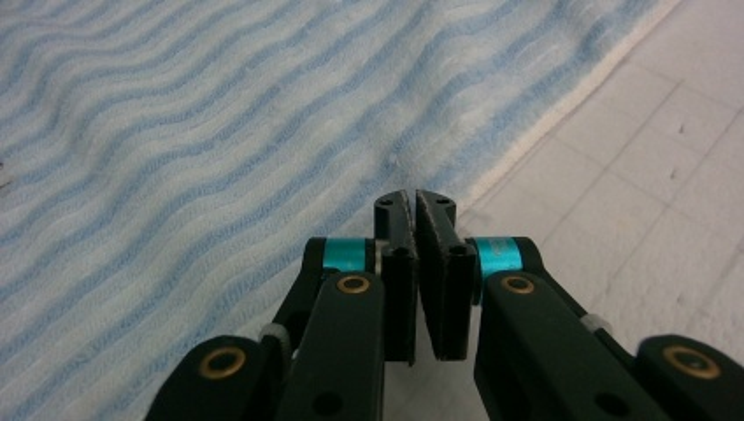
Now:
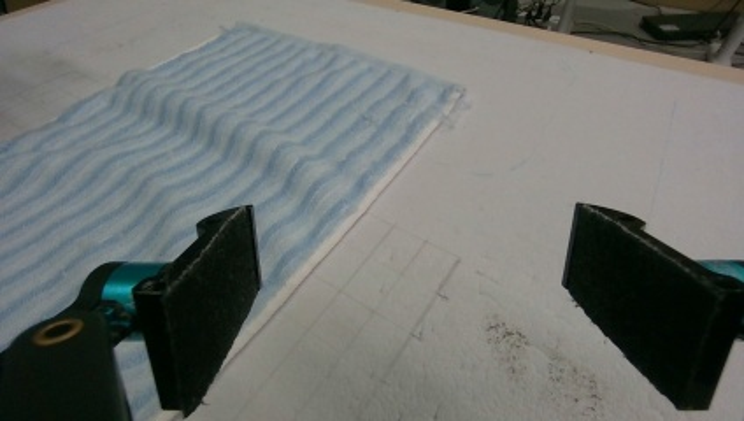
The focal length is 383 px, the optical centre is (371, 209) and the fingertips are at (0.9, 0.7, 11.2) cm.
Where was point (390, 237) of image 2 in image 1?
[676, 97]
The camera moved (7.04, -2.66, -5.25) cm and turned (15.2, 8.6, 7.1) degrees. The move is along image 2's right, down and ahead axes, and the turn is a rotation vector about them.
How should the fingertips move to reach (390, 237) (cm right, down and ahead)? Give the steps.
In image 1: (676, 97)
Lens distortion: small
With the camera's turn undone = (676, 97) rotated by (-15.2, -8.6, -7.1) degrees = (572, 179)
Shift in x = 572 − 390 = 182 px
Pixels from centre = 572 − 371 = 201 px
Depth = (focal length × move right − pixels from centre × move ahead) ÷ shift = (383 × 7.04 − 201 × (-5.25)) ÷ 182 = (2696.32 − (-1055.25)) ÷ 182 = 3751.57 ÷ 182 = 20.6 cm
Right of the camera = (x − centre x) × depth ÷ focal length = (390 − 371) × 20.6 ÷ 383 = 1.0 cm
Down from the camera = (y − centre y) × depth ÷ focal length = (237 − 209) × 20.6 ÷ 383 = 1.5 cm
From the fingertips = (right, down, depth) − fingertips = (1.0, 1.5, 20.6) − (0.9, 0.7, 11.2) = (0.1, 0.8, 9.4) cm
Would the fingertips close on that exact spot? no
